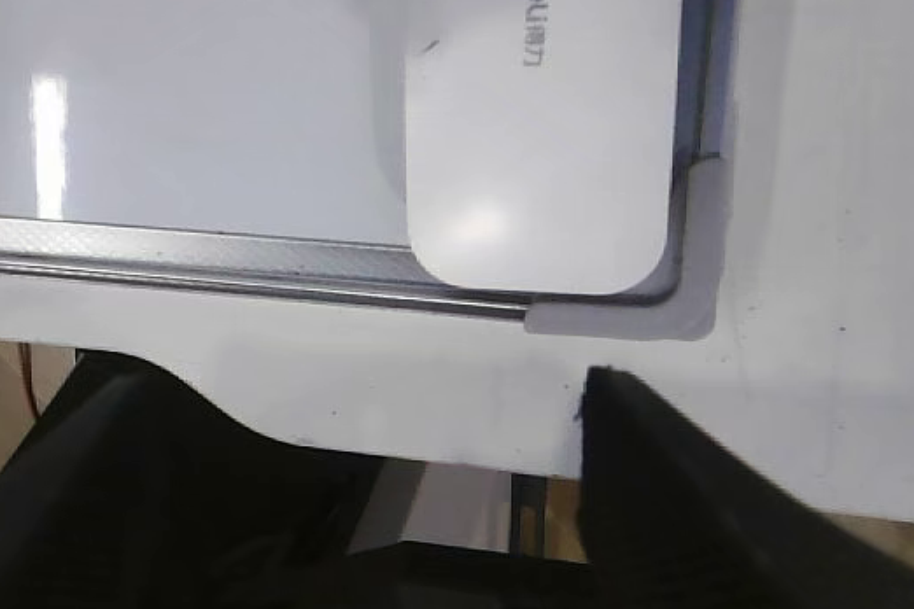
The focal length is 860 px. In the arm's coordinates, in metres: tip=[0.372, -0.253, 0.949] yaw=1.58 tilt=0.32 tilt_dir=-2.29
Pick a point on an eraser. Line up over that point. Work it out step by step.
Eraser: at (543, 70)
Spot straight below the gripper: (450, 269)
Error right in the picture ≈ 0.020 m
Error up in the picture ≈ 0.049 m
Picture right, in the arm's axes = (cos(yaw), sin(yaw)) = (cos(1.58), sin(1.58)) = (-0.009, 1.000)
Picture up, in the arm's axes = (-sin(yaw), cos(yaw)) = (-1.000, -0.009)
Move = error right × picture right + error up × picture up = 0.020 × (-0.009, 1.000) + 0.049 × (-1.000, -0.009) = (-0.049, 0.020) m
New position = tip + move = (0.372, -0.253) + (-0.049, 0.020) = (0.323, -0.233) m
Distance to move = √((-0.049)² + 0.020²) = 0.053 m
Lined up before the move (within 0.02 m)? 0.053 ≥ 0.02, so no
